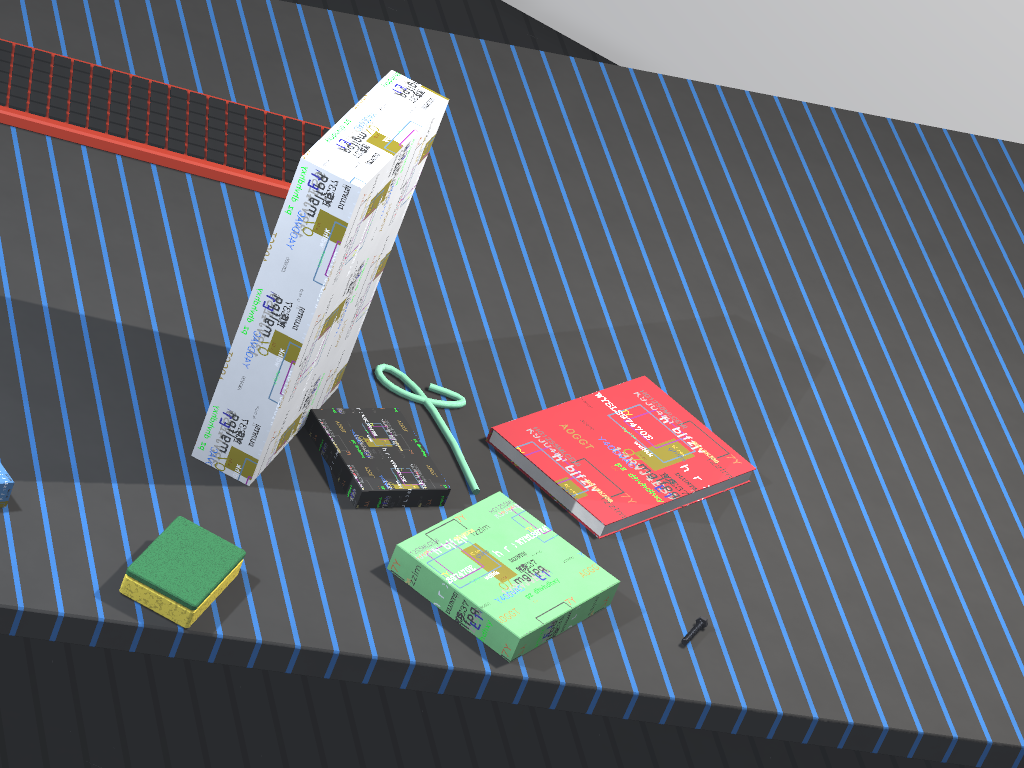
**Question:** Say the depth of the book at (620, 456). I need it in meters. Just the number.
**Answer:** 3.83

**Question:** More than 7 m between the camera and the bolt at (695, 629)? Answer yes or no.
**Answer:** No.

**Question:** I want to know how far the spot at pixel (151, 636) is from the spot at pixel (804, 98). I need it in meters. Just the number.
**Answer:** 2.66

